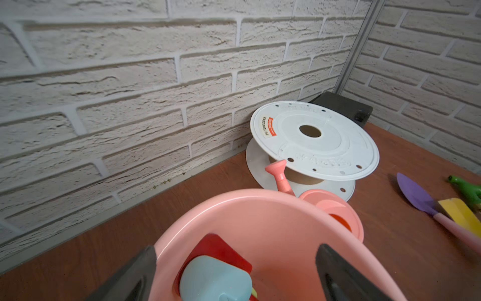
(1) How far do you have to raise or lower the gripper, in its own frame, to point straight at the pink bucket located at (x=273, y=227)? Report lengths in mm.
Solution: It's 75 millimetres down in the gripper's frame.
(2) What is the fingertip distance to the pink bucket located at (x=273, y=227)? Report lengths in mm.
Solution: That's about 119 millimetres.
